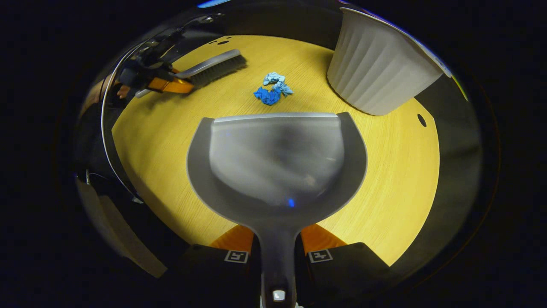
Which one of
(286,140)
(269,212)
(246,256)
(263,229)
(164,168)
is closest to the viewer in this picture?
(246,256)

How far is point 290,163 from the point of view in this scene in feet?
0.57

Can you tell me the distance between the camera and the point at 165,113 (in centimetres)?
25.9

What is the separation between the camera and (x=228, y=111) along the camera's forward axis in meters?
0.25

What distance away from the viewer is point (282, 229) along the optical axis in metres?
0.11

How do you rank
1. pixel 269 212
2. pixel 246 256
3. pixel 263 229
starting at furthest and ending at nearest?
pixel 269 212, pixel 263 229, pixel 246 256

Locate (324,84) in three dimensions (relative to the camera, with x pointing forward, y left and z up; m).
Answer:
(0.263, -0.119, 0.196)

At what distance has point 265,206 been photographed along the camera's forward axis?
5.92 inches

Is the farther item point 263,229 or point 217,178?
point 217,178

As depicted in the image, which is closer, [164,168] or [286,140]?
[286,140]

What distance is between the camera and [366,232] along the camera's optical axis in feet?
0.56

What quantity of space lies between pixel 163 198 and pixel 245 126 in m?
0.24

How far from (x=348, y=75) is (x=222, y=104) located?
0.848 feet

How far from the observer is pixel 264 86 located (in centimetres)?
26.3

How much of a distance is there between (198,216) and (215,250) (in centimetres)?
16.7

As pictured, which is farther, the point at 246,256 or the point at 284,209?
the point at 284,209

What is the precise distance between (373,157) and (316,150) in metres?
0.14

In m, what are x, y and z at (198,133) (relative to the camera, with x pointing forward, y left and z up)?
(0.157, 0.099, 0.035)

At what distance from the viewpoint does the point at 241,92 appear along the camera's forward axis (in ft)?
0.86

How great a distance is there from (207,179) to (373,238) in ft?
1.02

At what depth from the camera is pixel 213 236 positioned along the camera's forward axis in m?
0.18

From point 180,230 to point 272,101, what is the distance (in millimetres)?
340

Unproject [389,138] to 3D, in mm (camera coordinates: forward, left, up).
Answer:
(220, -257, 48)
